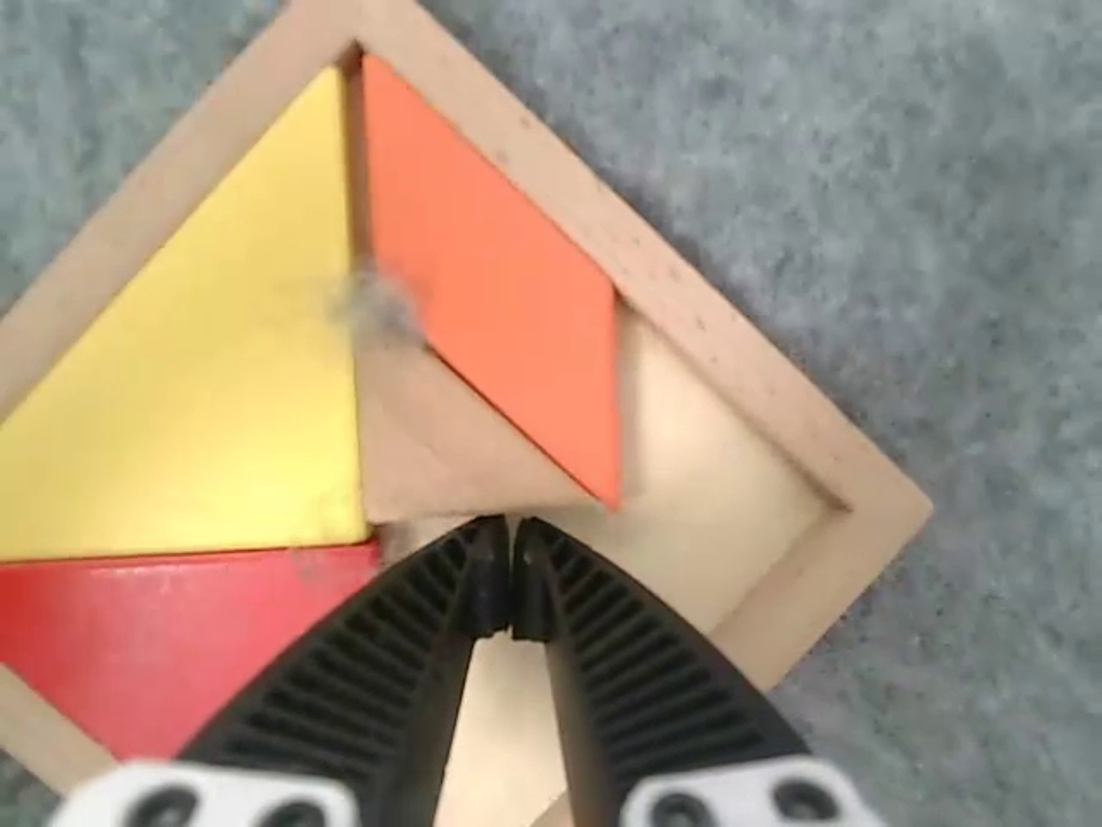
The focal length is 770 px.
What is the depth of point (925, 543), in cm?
13.1
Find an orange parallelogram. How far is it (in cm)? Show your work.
Pixel: (489, 293)
Edges: (429, 341), (549, 221)
Span in pixels = √((549 − 429)² + (341 − 221)²) = 170 px
True span ≈ 2.5 cm
Distance = focal length × true span / span in pixels = 770 × 2.5 / 170 = 11.3 cm
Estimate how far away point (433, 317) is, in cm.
11.5
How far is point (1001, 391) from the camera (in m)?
0.130
